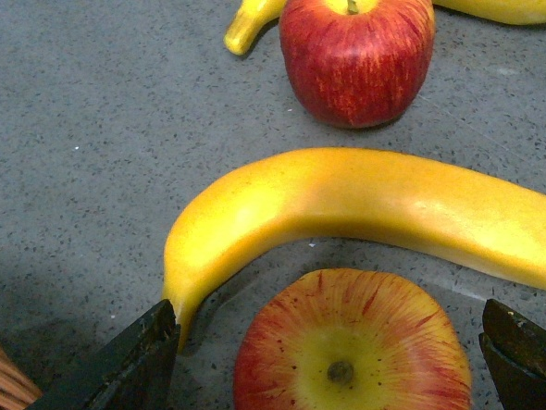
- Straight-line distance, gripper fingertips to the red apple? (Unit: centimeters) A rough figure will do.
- 2 centimetres.
